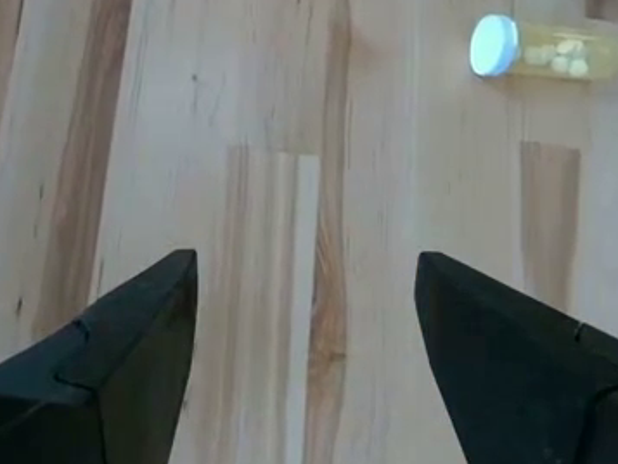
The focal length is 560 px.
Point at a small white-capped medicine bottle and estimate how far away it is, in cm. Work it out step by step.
Location: (518, 47)
Edges: (544, 77), (547, 26)
Span in the image = √((547 - 544)² + (77 - 26)²) = 51 px
Physical span ≈ 2.2 cm
Distance from the camera = focal length × physical span / span in the image = 560 × 2.2 / 51 = 24.2 cm
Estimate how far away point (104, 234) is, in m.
0.216
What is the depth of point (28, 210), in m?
0.213
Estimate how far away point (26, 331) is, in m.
0.204
